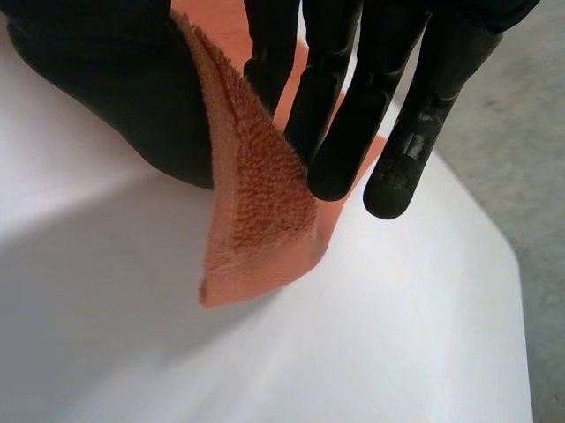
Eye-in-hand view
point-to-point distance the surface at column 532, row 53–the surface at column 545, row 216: 0.253 m
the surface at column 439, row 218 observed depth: 0.434 m
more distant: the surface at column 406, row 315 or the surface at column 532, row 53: The surface at column 532, row 53
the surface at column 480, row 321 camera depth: 0.368 m
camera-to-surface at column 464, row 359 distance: 0.310 m
